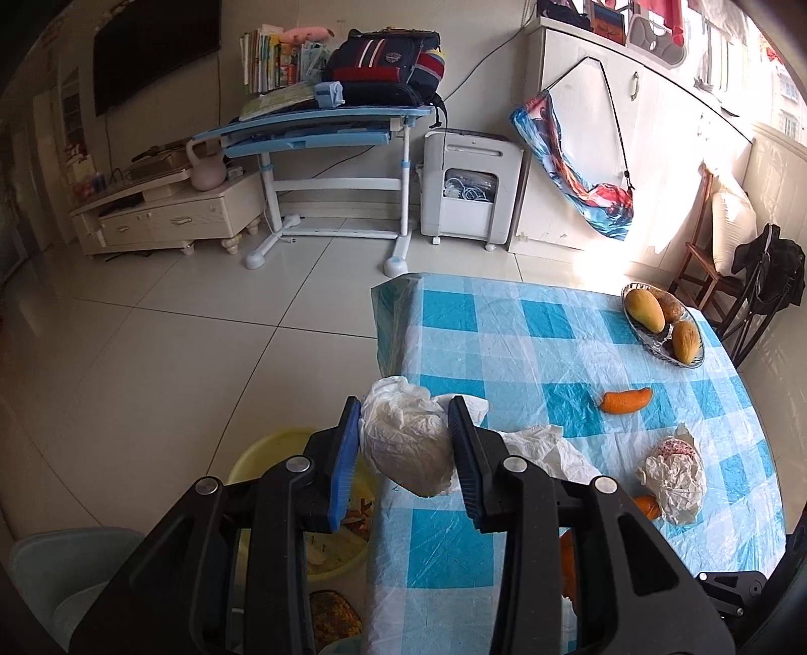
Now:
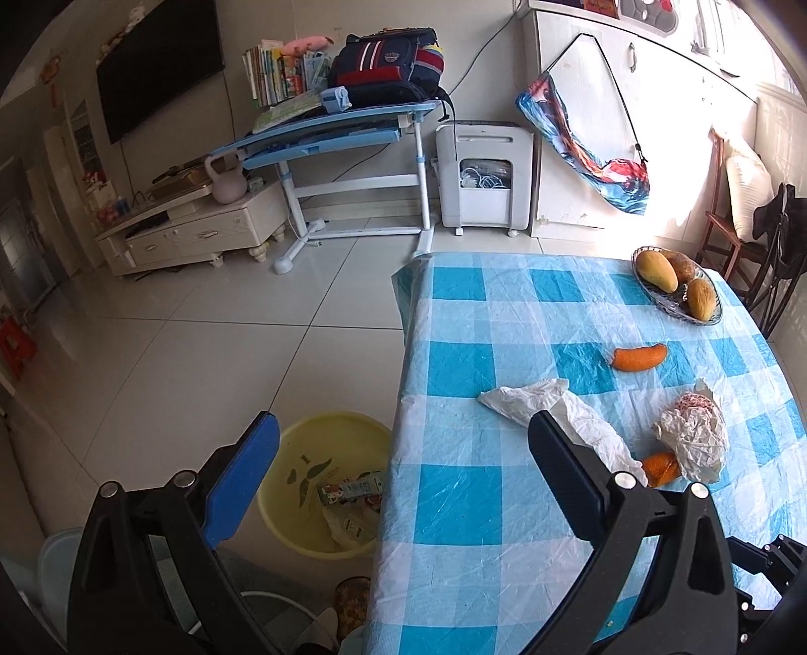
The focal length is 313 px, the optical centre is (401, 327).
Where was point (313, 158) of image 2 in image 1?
[297, 152]
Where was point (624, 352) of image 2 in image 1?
[613, 396]
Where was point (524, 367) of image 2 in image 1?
[515, 407]
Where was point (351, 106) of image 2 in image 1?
[344, 103]
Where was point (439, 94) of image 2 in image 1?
[434, 101]
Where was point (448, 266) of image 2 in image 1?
[438, 290]
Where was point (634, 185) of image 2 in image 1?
[618, 211]
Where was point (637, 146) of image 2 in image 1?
[625, 173]
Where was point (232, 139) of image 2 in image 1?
[217, 124]
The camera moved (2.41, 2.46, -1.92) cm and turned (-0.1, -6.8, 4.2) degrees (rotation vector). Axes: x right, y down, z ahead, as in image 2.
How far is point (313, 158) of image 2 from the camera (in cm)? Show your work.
Match in image 1: (297, 152)
Lens distortion: too large to triangulate
Depth ≈ 128.8 cm
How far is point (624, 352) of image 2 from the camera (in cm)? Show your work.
Match in image 1: (613, 396)
Lens distortion: too large to triangulate
Depth ≈ 22.2 cm
